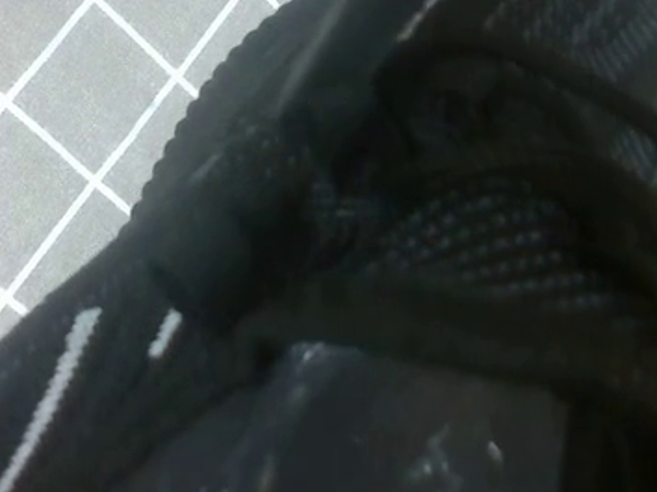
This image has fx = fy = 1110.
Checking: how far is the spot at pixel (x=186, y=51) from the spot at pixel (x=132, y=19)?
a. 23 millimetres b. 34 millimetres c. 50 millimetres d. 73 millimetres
a

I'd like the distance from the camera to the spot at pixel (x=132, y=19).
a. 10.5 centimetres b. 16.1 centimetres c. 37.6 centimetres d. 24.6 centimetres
c

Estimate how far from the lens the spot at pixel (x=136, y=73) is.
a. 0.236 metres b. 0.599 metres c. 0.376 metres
c

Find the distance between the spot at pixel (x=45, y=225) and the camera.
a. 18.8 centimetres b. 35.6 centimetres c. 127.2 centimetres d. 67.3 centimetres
b

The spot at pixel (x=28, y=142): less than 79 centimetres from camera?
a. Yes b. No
a

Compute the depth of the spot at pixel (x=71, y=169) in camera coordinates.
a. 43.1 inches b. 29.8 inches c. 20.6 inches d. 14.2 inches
d

